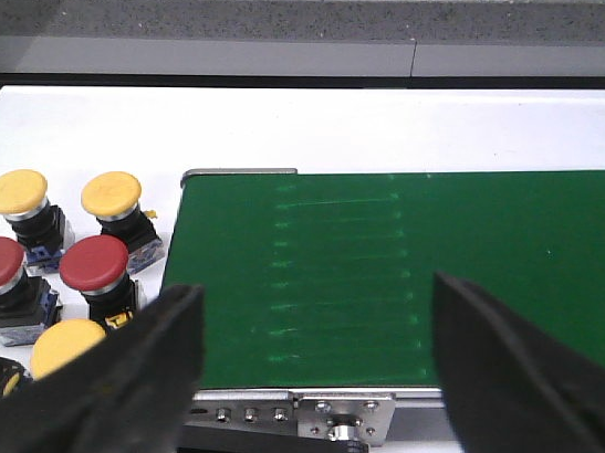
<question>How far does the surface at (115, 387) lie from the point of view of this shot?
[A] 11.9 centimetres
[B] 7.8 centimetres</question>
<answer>B</answer>
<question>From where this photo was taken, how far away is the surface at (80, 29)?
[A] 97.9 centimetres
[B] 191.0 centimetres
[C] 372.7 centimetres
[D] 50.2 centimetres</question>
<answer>D</answer>
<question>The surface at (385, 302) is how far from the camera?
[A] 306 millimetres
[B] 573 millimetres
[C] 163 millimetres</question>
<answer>A</answer>
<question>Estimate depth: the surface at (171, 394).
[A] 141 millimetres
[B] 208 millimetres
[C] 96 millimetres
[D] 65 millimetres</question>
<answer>C</answer>
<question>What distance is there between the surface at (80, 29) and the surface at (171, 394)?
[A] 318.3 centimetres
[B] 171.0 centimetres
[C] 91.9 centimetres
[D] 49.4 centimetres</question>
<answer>D</answer>
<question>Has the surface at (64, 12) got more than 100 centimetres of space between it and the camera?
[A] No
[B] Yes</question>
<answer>A</answer>
